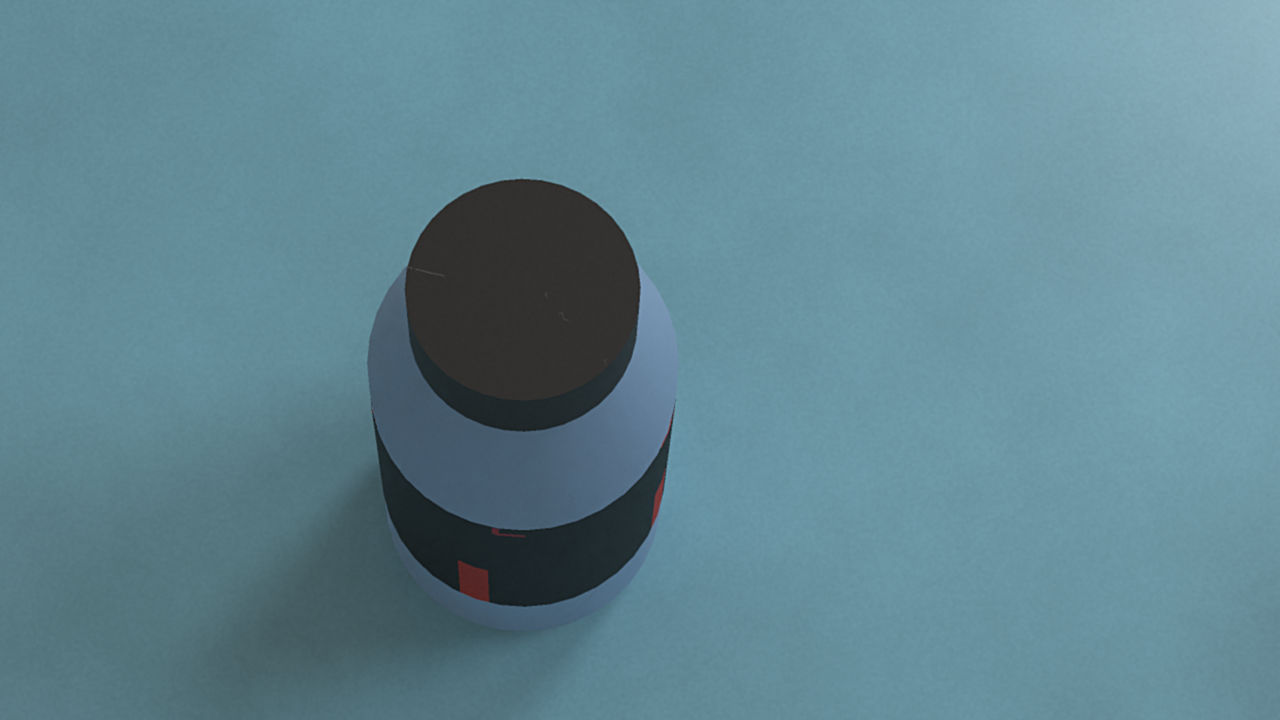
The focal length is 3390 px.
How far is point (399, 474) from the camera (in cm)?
46.4
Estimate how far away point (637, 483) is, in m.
0.464
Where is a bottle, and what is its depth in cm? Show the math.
Pixel: (523, 406)
Edges: (370, 391), (672, 418)
Apparent size = √((672 − 370)² + (418 − 391)²) = 303 px
True size ≈ 4.1 cm
Depth = focal length × true size ÷ apparent size = 3390 × 4.1 ÷ 303 = 45.9 cm
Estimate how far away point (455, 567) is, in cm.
48.7
